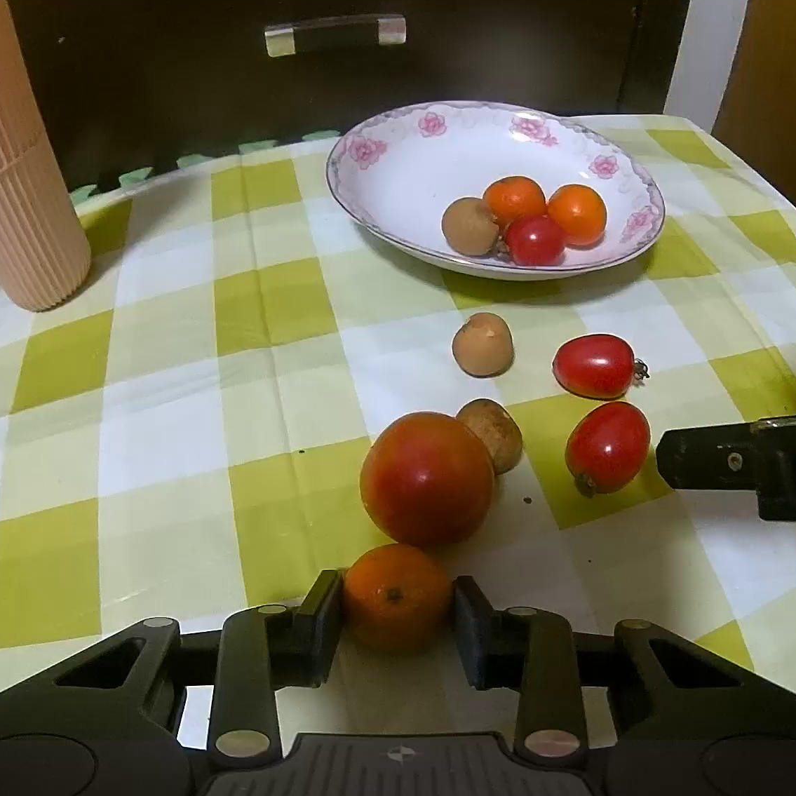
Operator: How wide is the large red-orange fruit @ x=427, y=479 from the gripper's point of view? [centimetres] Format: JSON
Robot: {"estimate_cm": 4.1}
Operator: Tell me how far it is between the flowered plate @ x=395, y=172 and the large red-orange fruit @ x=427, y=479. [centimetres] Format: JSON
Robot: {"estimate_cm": 21.4}
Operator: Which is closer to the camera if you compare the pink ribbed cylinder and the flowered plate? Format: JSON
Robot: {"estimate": "pink ribbed cylinder"}
